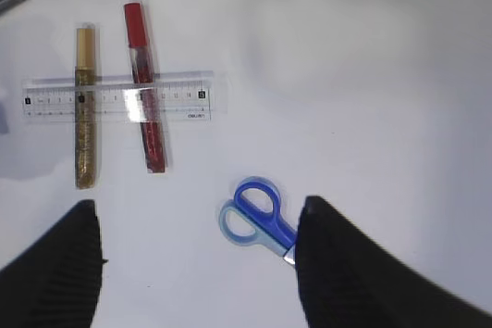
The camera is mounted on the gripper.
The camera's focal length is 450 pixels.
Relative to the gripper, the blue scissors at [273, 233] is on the right.
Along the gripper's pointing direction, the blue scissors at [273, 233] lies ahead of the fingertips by 6 in.
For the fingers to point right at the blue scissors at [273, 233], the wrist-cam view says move down.
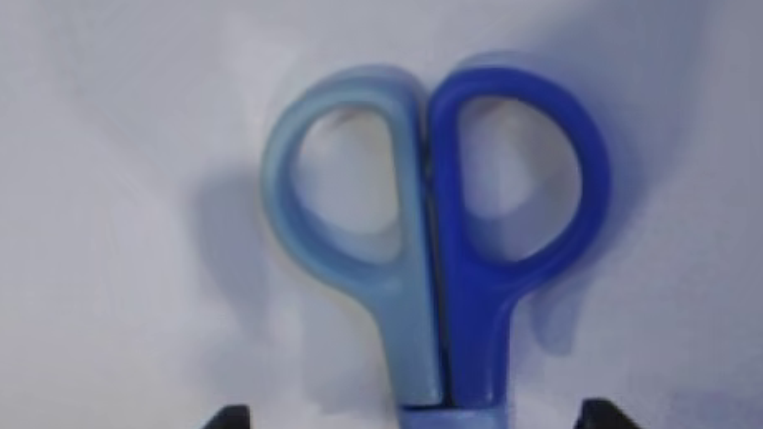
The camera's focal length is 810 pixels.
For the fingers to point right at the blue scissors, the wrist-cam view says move up.
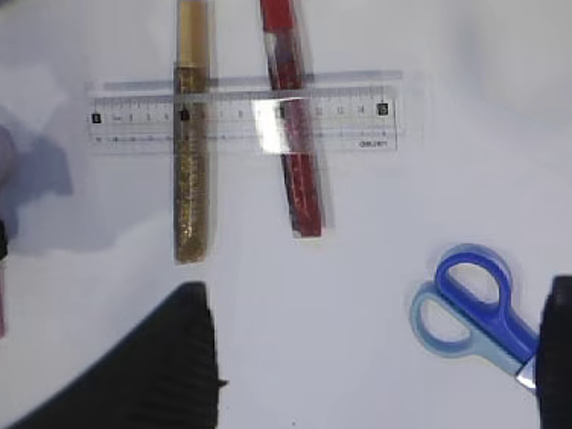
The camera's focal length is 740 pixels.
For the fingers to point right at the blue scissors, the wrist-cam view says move down.
